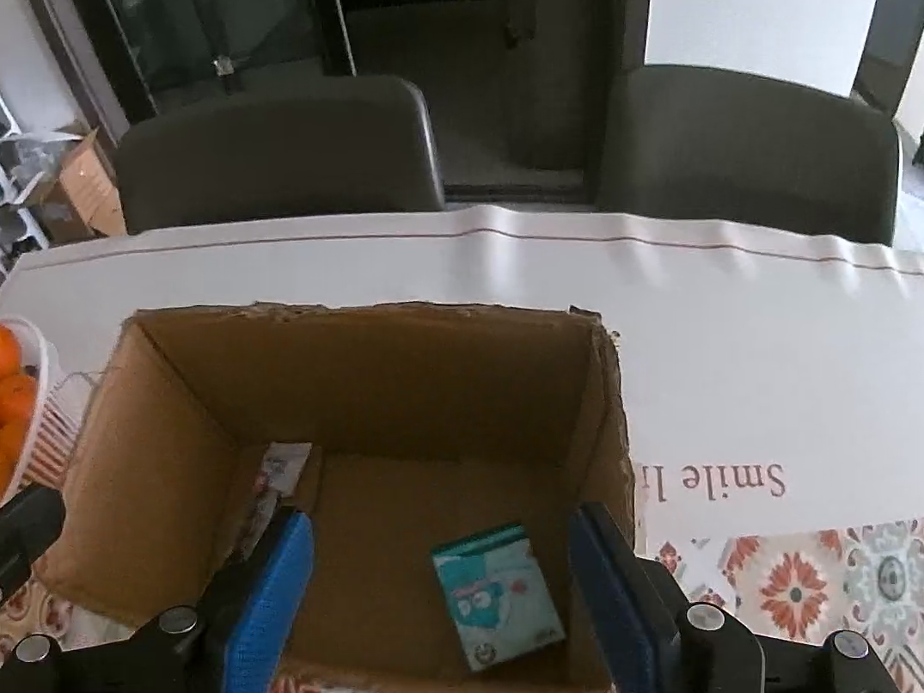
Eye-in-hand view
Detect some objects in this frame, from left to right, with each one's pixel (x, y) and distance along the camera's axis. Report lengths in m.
- brown cardboard box: [82, 202], 1.321 m
- dark gray chair: [321, 144], 0.457 m
- teal packet: [500, 605], 0.252 m
- dark gray chair: [681, 142], 0.439 m

